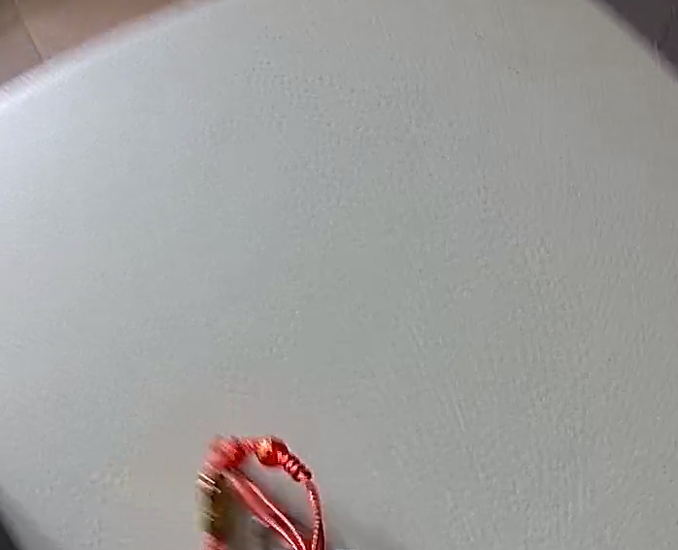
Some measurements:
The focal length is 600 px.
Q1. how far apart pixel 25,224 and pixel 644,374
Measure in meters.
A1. 0.201m

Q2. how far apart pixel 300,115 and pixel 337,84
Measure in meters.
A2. 0.020m

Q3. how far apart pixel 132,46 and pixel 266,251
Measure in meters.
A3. 0.112m

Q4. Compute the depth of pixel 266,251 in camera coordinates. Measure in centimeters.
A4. 17.6cm

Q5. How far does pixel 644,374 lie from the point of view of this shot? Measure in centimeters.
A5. 16.4cm

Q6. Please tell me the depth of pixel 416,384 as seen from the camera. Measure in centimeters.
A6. 15.9cm

